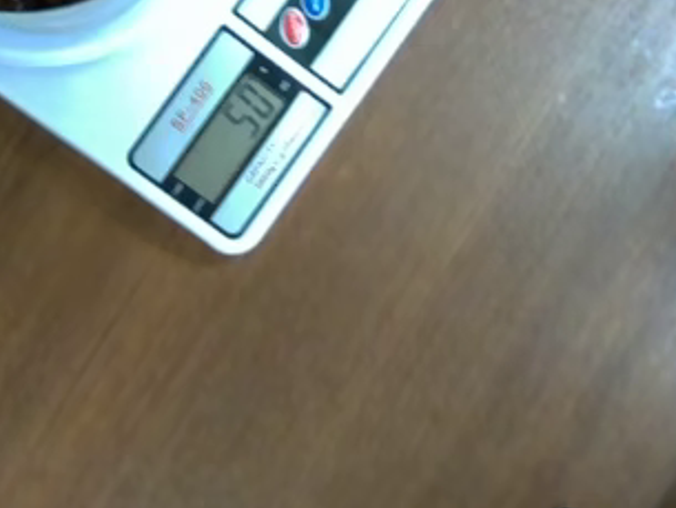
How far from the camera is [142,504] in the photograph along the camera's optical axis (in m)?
0.29

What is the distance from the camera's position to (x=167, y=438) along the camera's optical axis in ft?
0.96

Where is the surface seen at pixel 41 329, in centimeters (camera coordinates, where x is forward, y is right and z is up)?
(28.8, -12.5, -3.2)

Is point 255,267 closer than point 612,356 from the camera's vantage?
Yes

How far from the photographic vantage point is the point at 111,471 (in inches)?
11.31

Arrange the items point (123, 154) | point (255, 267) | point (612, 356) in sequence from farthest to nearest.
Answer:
1. point (612, 356)
2. point (255, 267)
3. point (123, 154)

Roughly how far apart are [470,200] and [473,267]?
0.093 ft

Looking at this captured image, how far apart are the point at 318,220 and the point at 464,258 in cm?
6.4

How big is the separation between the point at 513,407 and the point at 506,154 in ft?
0.35

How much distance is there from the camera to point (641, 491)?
324mm

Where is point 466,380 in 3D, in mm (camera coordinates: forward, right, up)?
(316, 52, -54)

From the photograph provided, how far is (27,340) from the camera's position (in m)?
0.29

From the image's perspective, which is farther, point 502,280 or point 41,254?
point 502,280

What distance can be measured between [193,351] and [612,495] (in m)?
0.19

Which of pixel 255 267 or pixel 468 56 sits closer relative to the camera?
pixel 255 267

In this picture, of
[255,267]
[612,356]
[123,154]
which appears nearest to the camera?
[123,154]

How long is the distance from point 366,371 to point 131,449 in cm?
10.4

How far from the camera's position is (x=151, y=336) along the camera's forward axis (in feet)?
0.97

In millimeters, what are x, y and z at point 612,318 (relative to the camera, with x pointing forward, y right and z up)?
(329, 114, -28)

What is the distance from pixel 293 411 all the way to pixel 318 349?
0.03 metres

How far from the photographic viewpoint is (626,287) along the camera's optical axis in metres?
0.33

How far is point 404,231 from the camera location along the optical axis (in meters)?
0.32

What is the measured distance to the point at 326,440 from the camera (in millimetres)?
304
